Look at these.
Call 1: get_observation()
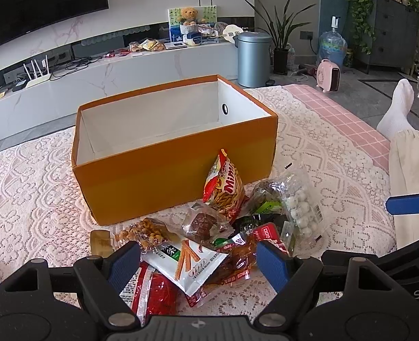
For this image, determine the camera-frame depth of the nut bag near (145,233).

I'd say 30.5 cm.

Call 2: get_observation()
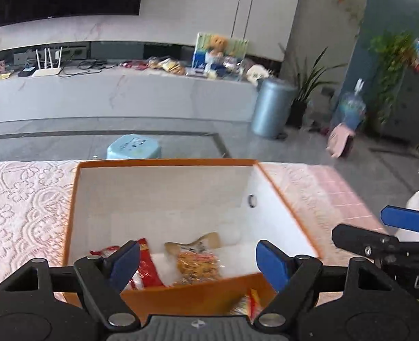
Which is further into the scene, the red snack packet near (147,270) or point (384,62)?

Point (384,62) is the farther one.

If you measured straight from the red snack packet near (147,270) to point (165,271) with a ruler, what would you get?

The distance is about 3.1 cm.

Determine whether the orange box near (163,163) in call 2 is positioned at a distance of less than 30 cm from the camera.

no

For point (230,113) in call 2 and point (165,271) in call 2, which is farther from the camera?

Point (230,113) in call 2.

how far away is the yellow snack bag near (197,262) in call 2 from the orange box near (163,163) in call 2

Just about 15.6 cm.

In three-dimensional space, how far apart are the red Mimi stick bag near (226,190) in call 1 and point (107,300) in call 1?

About 26.0 cm apart.

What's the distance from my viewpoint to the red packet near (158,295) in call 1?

Around 24.9 cm.

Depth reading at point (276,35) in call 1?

About 189.8 cm from the camera.

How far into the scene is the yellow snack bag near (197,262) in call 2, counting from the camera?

Somewhere near 34.2 cm.

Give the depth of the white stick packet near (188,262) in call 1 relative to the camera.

Somewhere near 27.1 cm.

